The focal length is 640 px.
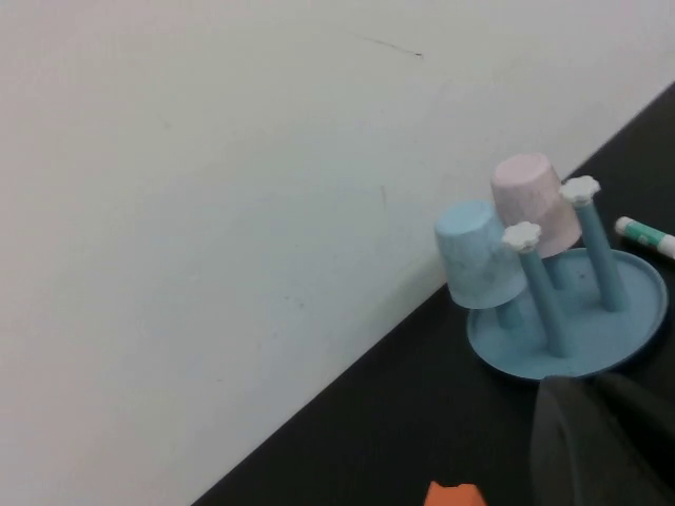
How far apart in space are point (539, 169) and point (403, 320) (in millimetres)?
292

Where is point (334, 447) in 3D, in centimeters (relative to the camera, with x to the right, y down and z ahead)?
(-0.6, 19.7, 67.0)

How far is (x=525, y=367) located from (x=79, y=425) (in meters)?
0.42

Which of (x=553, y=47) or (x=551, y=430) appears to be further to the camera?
(x=553, y=47)

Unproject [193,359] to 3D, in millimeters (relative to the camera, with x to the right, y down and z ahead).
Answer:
(-147, 101, 644)

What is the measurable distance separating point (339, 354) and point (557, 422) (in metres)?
0.65

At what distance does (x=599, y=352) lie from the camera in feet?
1.93

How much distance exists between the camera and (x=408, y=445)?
62.7cm

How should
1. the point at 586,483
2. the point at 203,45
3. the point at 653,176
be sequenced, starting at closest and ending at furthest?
the point at 586,483, the point at 203,45, the point at 653,176

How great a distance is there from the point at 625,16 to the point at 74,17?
69.1 cm

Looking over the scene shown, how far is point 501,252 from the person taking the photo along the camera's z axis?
0.58 meters

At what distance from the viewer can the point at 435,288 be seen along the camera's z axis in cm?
79.4

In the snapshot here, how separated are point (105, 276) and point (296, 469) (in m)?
0.28

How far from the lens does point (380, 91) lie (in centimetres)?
67.9

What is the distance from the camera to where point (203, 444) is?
675 millimetres

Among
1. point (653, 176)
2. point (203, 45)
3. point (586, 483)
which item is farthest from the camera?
point (653, 176)

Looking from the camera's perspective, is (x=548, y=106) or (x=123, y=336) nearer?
(x=123, y=336)

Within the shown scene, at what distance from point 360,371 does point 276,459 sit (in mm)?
139

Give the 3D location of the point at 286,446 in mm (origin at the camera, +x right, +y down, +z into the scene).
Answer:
(-59, 206, 705)

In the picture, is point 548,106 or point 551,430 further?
point 548,106

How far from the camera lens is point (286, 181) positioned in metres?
0.65

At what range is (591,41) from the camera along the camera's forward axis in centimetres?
82.9

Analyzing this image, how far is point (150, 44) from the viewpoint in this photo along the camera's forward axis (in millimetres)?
545
